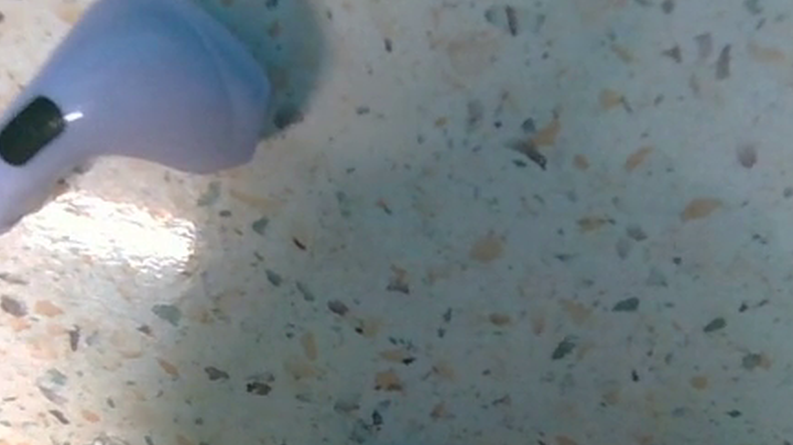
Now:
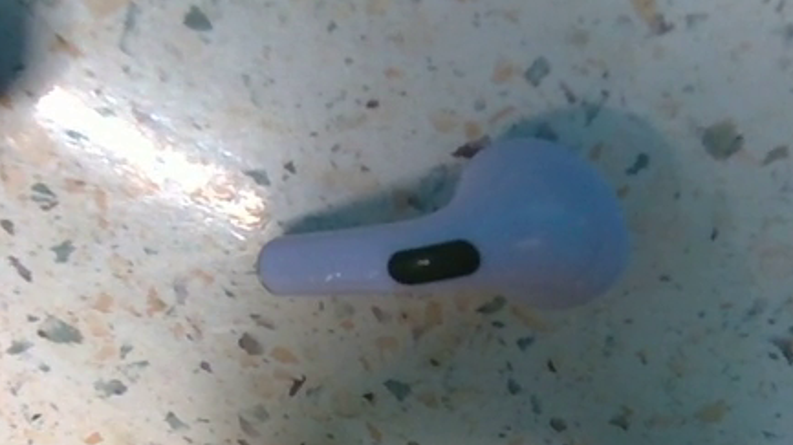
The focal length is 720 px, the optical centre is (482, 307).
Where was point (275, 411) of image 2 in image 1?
[68, 370]
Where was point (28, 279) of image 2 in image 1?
out of view
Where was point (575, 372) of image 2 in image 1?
[327, 244]
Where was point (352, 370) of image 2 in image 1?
[116, 306]
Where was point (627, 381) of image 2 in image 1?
[383, 238]
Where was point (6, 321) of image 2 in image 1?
out of view
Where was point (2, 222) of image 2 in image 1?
out of view
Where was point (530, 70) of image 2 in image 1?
out of view
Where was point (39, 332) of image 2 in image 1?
out of view
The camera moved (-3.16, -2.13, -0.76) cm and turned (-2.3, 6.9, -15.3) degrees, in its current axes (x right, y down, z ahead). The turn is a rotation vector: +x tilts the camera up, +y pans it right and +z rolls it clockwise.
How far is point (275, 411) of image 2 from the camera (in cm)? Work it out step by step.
Same point in image 1: (68, 370)
Lens distortion: small
Without the rotation = (68, 370) rotated by (2.3, -6.9, 15.3) degrees = (-54, 212)
Parallax in x = -54 - 275 = -329 px
Pixels from centre = -54 - 482 = -536 px
Depth = (focal length × move right - pixels from centre × move ahead) / parallax = (720 × (-3.16) - (-536) × (-0.76)) / (-329) = (-2275.2 - 407.36) / (-329) = -2682.56 / (-329) = 8.2 cm
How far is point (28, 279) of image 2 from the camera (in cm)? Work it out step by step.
Same point in image 1: out of view, so can't triangulate
Estimated depth ≈ 7.3 cm
